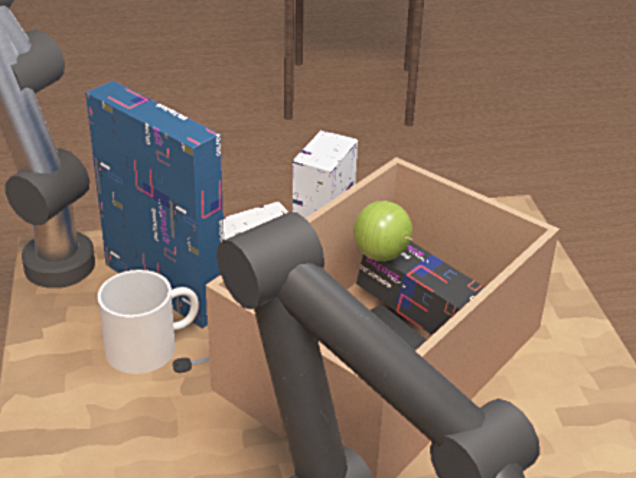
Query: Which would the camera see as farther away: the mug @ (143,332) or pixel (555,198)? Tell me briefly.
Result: Pixel (555,198) is further.
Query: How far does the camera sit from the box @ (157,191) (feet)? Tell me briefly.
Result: Close to 4.1ft.
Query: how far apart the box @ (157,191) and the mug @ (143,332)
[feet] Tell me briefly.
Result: Best guess: 0.6ft.
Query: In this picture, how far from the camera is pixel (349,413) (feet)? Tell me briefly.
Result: I'd estimate 3.5ft.
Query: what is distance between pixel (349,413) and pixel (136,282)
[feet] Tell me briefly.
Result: It comes to 1.2ft.
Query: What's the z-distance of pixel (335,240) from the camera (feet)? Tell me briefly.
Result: Around 4.4ft.
